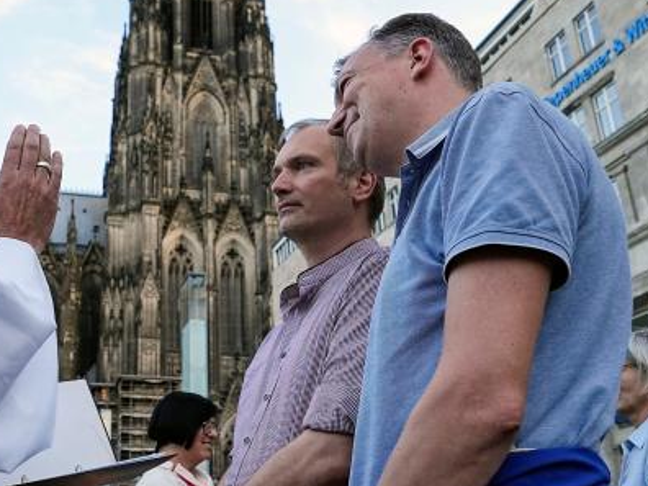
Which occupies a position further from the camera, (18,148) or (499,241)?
(18,148)

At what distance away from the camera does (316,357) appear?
196 centimetres

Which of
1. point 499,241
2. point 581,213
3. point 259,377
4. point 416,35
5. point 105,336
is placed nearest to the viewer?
point 499,241

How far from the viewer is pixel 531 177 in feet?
4.28

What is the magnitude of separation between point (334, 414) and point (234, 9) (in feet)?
127

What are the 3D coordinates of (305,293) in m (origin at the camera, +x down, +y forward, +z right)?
(0.15, 2.28, -0.06)

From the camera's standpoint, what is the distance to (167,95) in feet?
111

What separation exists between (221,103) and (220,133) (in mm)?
1474

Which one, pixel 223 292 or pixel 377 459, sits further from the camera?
pixel 223 292

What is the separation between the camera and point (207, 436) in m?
4.20

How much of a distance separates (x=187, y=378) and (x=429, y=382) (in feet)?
87.0

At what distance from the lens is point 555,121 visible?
4.84 feet

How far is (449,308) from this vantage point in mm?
1275

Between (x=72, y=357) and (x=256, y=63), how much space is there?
15.9m

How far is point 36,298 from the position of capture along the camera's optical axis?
1361 mm

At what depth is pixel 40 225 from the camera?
5.20 ft

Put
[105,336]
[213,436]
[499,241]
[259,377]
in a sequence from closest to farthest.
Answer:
[499,241], [259,377], [213,436], [105,336]

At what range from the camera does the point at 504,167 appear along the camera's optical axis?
1.31 meters

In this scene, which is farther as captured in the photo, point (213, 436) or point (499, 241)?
point (213, 436)

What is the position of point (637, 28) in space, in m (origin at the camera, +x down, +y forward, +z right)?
(-4.56, 17.95, 6.48)

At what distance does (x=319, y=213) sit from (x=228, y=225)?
2972cm

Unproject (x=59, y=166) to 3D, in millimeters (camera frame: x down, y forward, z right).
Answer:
(-177, 1708, -606)

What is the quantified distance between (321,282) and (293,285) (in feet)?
0.45
